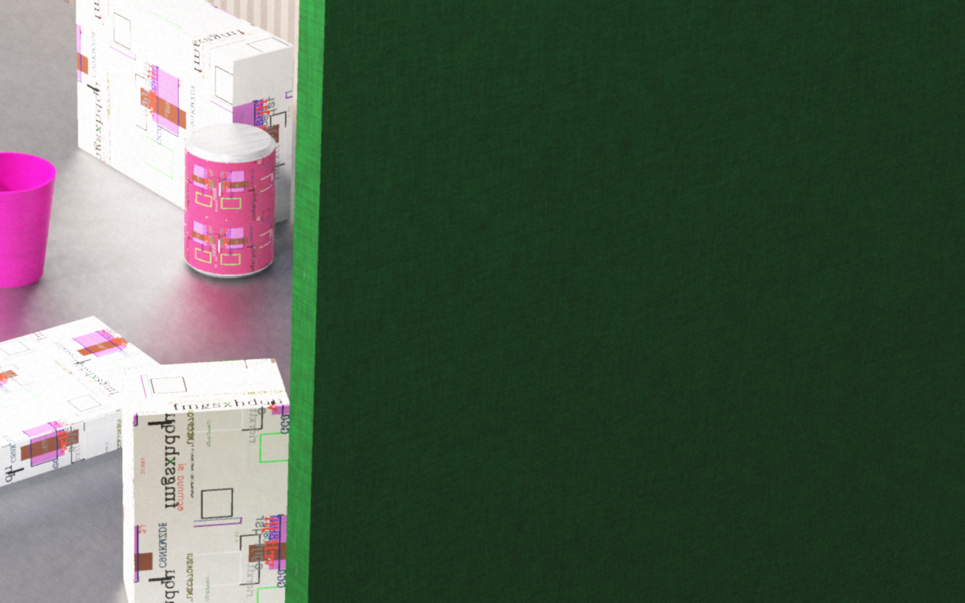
the point at (268, 204) z distance from camera (feet): 7.1
the can at (229, 200) camera distance (feet): 7.0
shallower of the box at (205, 482) and the point at (475, 76): point at (475, 76)
the point at (859, 411) z distance from camera (feet): 5.6
